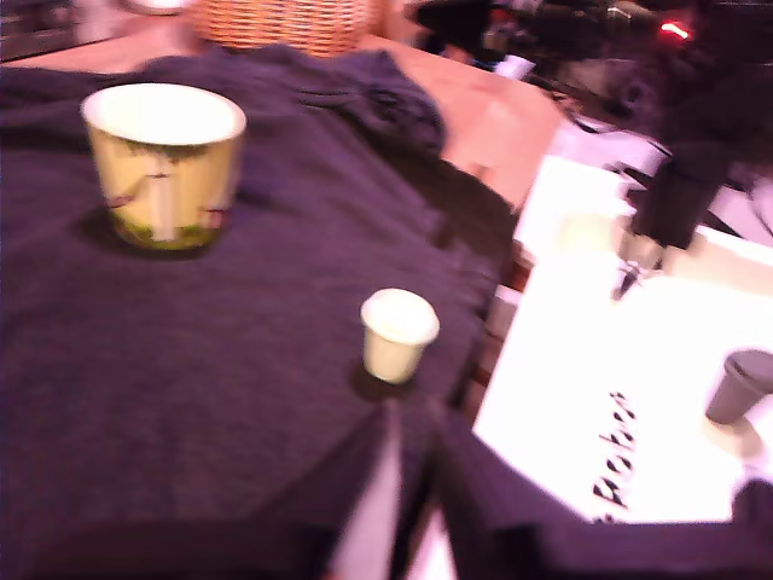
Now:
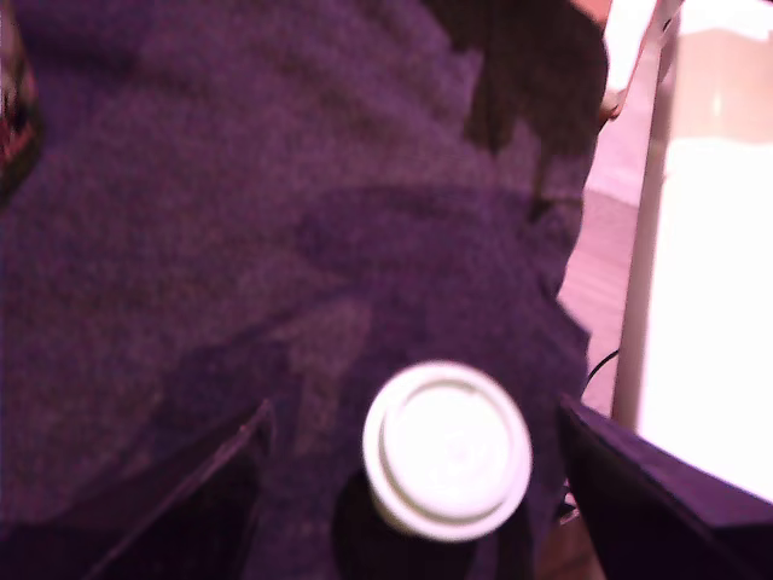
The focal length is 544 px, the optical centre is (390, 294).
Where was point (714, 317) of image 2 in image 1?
[547, 323]
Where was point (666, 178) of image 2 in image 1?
[535, 268]
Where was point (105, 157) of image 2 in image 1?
[253, 234]
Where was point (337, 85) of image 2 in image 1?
[365, 215]
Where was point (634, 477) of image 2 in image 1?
on the gripper
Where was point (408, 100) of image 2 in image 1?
[400, 224]
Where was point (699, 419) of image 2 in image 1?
[530, 358]
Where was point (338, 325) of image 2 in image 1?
[356, 306]
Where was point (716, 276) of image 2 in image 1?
[552, 307]
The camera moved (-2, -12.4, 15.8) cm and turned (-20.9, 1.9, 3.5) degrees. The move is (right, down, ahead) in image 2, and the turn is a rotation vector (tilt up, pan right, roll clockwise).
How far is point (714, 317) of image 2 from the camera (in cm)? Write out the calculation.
Same point in image 1: (547, 323)
Lens distortion: small
Without the rotation = (547, 323) rotated by (20.9, -1.9, -3.5) degrees = (530, 110)
Parallax in y = 110 - 317 = -207 px
Pixels from centre = 110 - 294 = -184 px
Depth = (focal length * move down - pixels from centre * move ahead) / parallax = (544 * (-12.4) - (-184) * 15.8) / (-207) = (-6745.6 - (-2907.2)) / (-207) = -3838.4 / (-207) = 18.5 cm
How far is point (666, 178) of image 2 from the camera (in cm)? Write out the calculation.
Same point in image 1: (535, 268)
Lens distortion: small
Without the rotation = (535, 268) rotated by (20.9, -1.9, -3.5) degrees = (520, 48)
Parallax in x = 520 - 666 = -146 px
Pixels from centre = 520 - 390 = 130 px
Depth = (focal length * move right - pixels from centre * move ahead) / parallax = (544 * (-2) - 130 * 15.8) / (-146) = (-1088 - 2054) / (-146) = -3142 / (-146) = 21.5 cm
